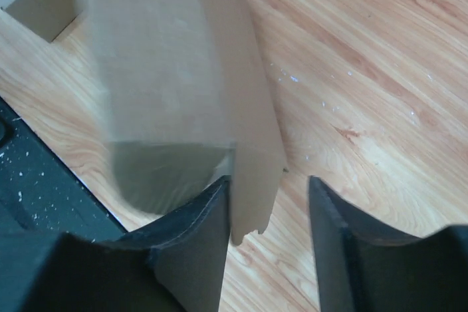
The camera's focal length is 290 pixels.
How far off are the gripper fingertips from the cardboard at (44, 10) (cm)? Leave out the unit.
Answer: 30
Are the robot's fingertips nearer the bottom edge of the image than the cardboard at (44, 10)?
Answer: yes
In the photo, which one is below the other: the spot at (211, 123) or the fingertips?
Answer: the fingertips
